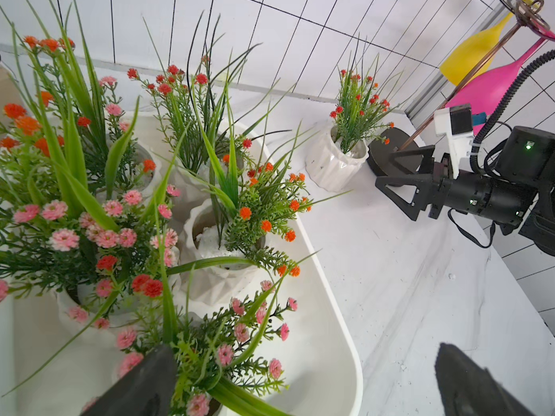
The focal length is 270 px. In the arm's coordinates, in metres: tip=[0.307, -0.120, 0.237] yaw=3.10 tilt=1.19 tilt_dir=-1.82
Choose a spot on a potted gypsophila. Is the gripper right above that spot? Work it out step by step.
Potted gypsophila: pixel (338, 155)
Going straight down, the gripper lands at: (233, 384)
Error right in the image ~ 0.141 m
Error up in the image ~ 0.302 m
Image right, in the arm's axes = (cos(yaw), sin(yaw)) = (cos(3.10), sin(3.10)) = (-0.999, 0.042)
Image up, in the arm's axes = (-sin(yaw), cos(yaw)) = (-0.042, -0.999)
Move = error right * image right + error up * image up = 0.141 * (-0.999, 0.042) + 0.302 * (-0.042, -0.999) = (-0.154, -0.296) m
Goal = tip + move = (0.307, -0.120) + (-0.154, -0.296) = (0.153, -0.416) m
Length of the move = sqrt((-0.154)**2 + (-0.296)**2) = 0.334 m
Lined up (within 0.02 m)? 0.334 >= 0.02, so no
